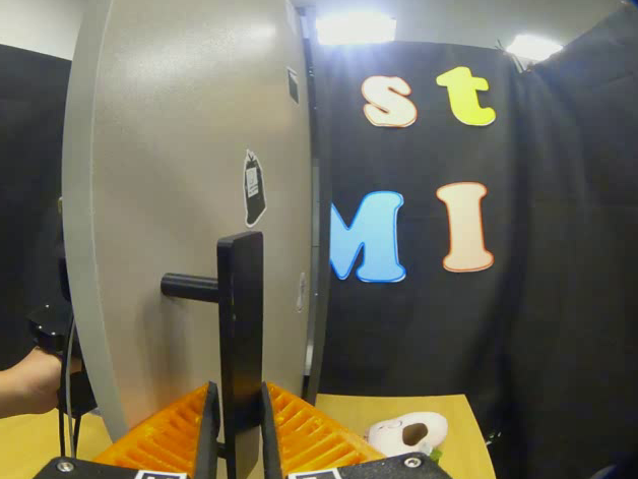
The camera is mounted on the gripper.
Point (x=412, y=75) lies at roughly 105 centimetres from the camera.
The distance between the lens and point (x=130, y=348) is 10 centimetres.
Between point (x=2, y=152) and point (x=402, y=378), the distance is 178 centimetres.
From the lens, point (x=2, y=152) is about 78 centimetres away.
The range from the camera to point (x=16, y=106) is 80 centimetres.
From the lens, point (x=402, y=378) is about 96 centimetres away.
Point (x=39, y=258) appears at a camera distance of 85 centimetres.
